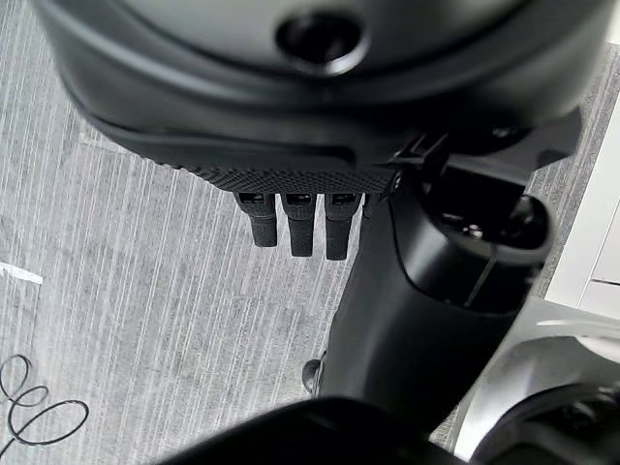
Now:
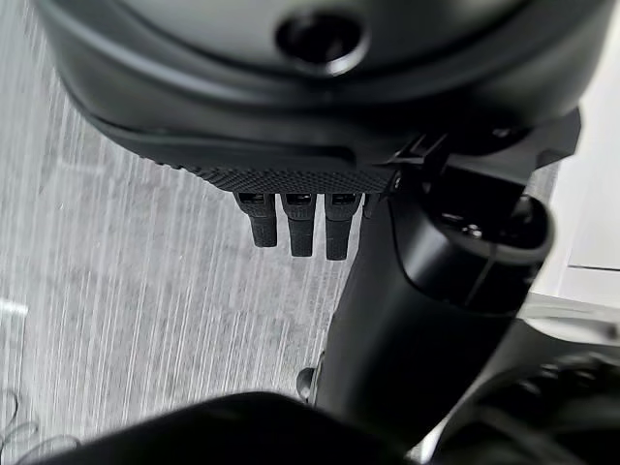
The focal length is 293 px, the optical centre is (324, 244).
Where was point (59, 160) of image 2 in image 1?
[81, 134]
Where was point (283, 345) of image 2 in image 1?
[292, 335]
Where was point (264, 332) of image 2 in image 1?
[274, 321]
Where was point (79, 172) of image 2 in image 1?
[101, 148]
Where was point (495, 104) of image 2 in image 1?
on the gripper
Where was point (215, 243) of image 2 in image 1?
[231, 229]
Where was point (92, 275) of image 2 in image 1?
[108, 251]
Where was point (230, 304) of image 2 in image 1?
[242, 290]
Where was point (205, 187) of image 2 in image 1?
hidden
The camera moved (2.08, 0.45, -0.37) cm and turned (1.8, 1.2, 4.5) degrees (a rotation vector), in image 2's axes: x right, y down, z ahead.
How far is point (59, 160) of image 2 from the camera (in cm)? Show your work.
Same point in image 1: (81, 134)
Lens distortion: small
With the camera's turn undone = (81, 134) rotated by (-1.8, -1.2, -4.5) degrees = (65, 162)
Shift in x = 65 - 59 = 6 px, too small to triangulate
Depth ~ 64.0 cm
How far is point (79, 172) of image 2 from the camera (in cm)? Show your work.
Same point in image 1: (101, 148)
Lens distortion: small
With the camera's turn undone = (101, 148) rotated by (-1.8, -1.2, -4.5) degrees = (87, 175)
Shift in x = 87 - 79 = 8 px, too small to triangulate
Depth ~ 63.8 cm
